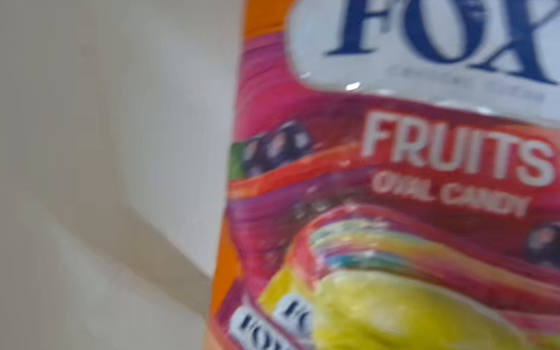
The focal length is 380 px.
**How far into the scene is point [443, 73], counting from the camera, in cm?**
8.9

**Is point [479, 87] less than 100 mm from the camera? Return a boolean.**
True

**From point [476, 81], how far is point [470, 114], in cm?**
0.7

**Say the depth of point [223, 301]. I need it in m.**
0.109

